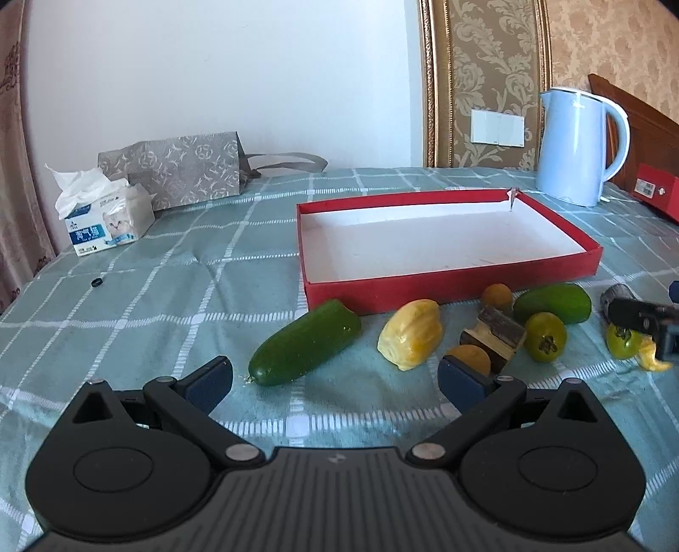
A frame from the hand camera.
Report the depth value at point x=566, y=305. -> 202 millimeters
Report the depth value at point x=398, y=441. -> 153 millimeters
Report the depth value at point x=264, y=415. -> 172 millimeters
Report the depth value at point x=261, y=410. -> 174 millimeters
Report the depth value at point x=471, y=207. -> 409 millimeters
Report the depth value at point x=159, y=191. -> 495 millimeters
